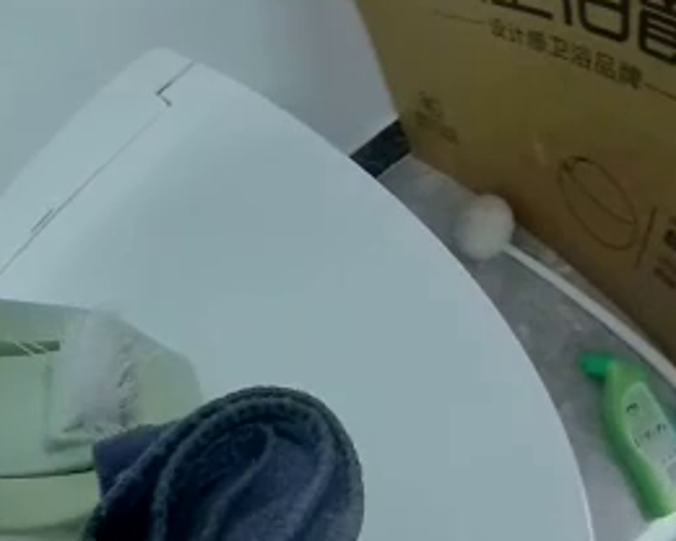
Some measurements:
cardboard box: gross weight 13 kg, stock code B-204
Estimate the distance between the camera and the cloth at [219, 492].
Around 7.4 cm.
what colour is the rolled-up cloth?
The rolled-up cloth is dark blue.
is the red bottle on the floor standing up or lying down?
The bottle on the floor is green, not red, and it looks like it's lying down.
How far into the scene is the surface at [500, 61], counting from the camera?
Around 53.9 cm.
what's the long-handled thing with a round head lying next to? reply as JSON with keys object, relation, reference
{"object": "long-handled thing with a round head", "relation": "next to", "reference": "cardboard box"}
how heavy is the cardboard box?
13 kg
